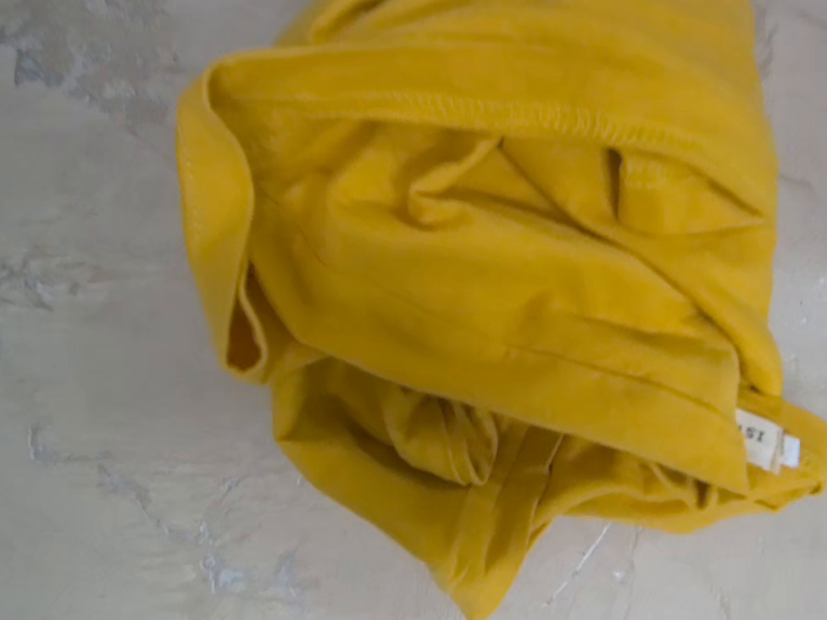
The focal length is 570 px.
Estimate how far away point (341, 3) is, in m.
0.17
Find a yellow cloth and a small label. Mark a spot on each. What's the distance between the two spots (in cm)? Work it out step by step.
Yellow cloth: pixel (476, 181), depth ≈ 17.0 cm
Small label: pixel (764, 432), depth ≈ 18.7 cm
Gap across the image ≈ 11.9 cm
Depth gap = 18.7 − 17.0 = 1.7 cm
Distance = √(gap across the image² + depth gap²) = √(11.9² + 1.7²) = 12.0 cm
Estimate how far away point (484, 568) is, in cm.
17.5
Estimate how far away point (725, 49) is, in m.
0.19
